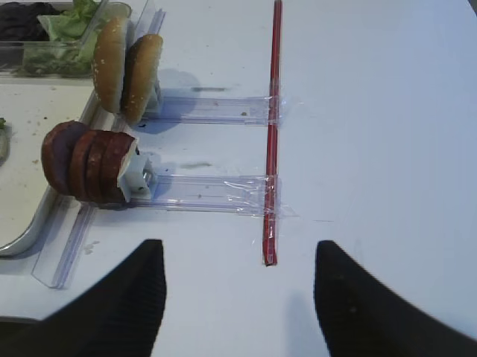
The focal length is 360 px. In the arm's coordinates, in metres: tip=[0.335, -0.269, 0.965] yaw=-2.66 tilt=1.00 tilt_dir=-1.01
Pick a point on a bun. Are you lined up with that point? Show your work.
Bun: at (115, 40)
Spot straight below the gripper: (268, 354)
Offset right in the picture ≈ -0.115 m
Offset up in the picture ≈ 0.229 m
Picture right, in the arm's axes = (cos(yaw), sin(yaw)) = (cos(-2.66), sin(-2.66)) = (-0.886, -0.463)
Picture up, in the arm's axes = (-sin(yaw), cos(yaw)) = (0.463, -0.886)
Move = offset right · picture right + offset up · picture up = -0.115 · (-0.886, -0.463) + 0.229 · (0.463, -0.886) = (0.208, -0.150) m
Target = tip + move = (0.335, -0.269) + (0.208, -0.150) = (0.543, -0.419) m
Length of the move = √(0.208² + (-0.150)²) = 0.256 m
Lined up (within 0.02 m)? 0.256 ≥ 0.02, so no
